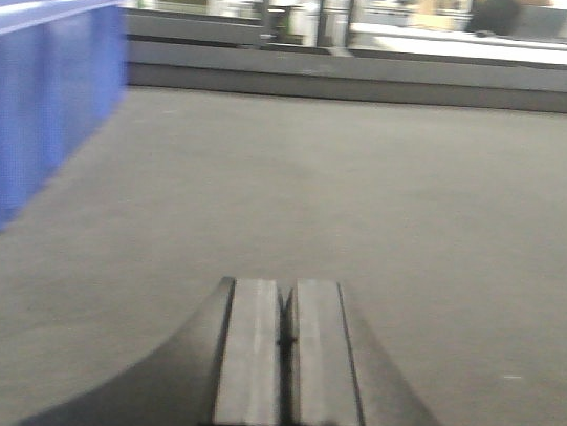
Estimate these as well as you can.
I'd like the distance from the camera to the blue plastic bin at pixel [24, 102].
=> Roughly 40.8 cm.
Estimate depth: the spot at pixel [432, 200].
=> I'd say 56.6 cm.
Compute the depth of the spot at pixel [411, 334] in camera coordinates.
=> It's about 34.8 cm away.
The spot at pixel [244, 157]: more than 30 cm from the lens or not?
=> Yep
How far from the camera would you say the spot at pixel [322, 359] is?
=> Depth: 8.6 cm.
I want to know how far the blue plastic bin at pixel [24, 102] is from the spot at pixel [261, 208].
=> About 22.4 cm apart.
